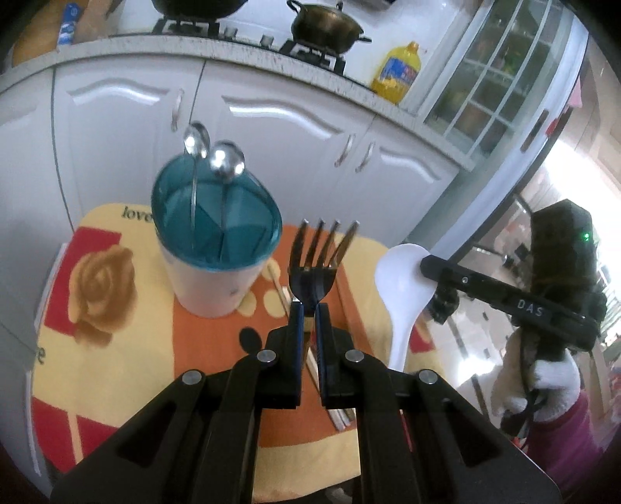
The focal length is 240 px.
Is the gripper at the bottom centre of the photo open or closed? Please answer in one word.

Closed

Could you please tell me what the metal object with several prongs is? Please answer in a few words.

A fork

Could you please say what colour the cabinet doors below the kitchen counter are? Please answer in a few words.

White

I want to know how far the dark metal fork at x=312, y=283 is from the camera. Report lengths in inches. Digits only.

5.2

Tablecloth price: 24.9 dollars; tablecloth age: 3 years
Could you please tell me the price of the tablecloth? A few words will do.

24.9 dollars

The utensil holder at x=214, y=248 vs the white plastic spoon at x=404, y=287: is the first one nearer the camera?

No.

